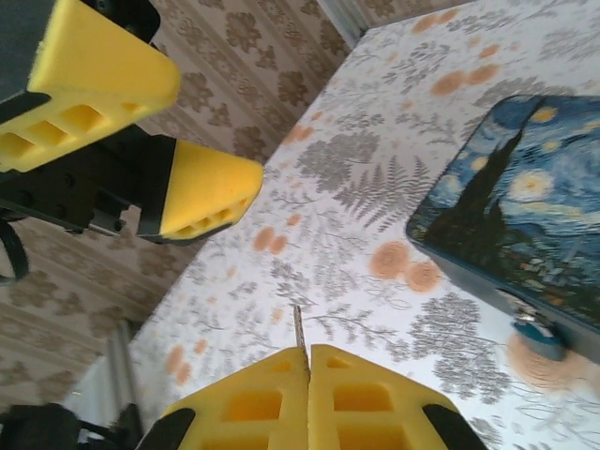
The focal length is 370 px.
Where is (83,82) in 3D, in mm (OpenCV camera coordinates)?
(-62, -40, 103)

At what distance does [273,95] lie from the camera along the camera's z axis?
0.71 metres

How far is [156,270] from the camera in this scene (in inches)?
26.96

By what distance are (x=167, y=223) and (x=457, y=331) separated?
0.704 ft

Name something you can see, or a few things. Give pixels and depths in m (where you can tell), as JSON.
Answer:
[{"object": "key", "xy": [298, 328]}, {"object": "starry night tin", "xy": [525, 206], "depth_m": 0.204}]

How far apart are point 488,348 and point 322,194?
28.0 centimetres

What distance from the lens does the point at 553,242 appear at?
0.18 m

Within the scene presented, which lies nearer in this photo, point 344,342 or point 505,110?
point 505,110

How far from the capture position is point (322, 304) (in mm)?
371

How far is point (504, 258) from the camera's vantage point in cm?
19.6

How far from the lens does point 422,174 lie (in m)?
0.38

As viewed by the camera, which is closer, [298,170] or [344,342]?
[344,342]

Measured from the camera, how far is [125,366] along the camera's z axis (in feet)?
1.88

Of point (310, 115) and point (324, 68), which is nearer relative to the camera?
point (310, 115)

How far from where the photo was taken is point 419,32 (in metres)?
0.55

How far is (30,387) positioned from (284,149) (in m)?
0.60

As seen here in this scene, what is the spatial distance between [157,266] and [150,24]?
546mm

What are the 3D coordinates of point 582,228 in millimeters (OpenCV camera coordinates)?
(138, 2, 178)
